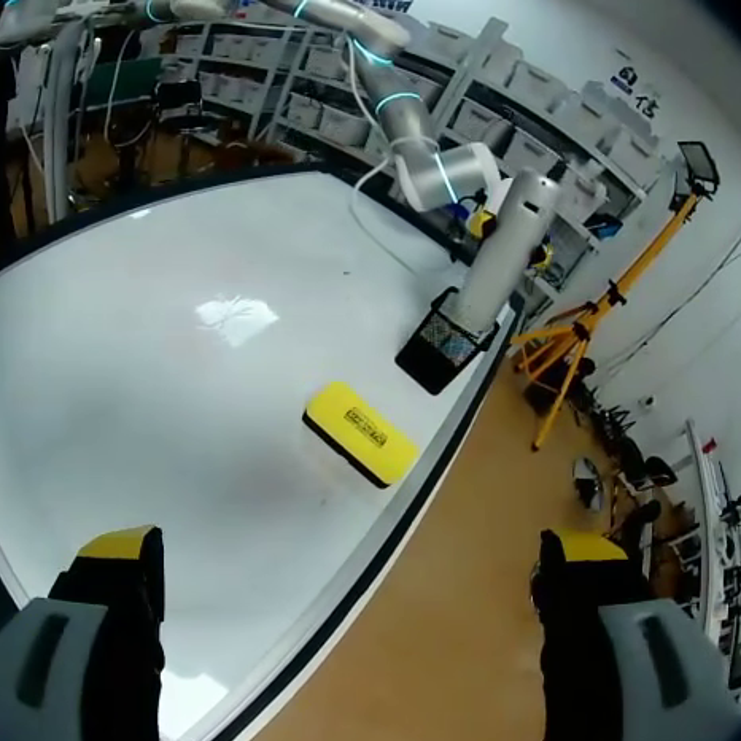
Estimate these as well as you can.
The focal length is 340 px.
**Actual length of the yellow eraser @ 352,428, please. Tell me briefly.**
The longest visible dimension of the yellow eraser @ 352,428 is 10.8 centimetres.

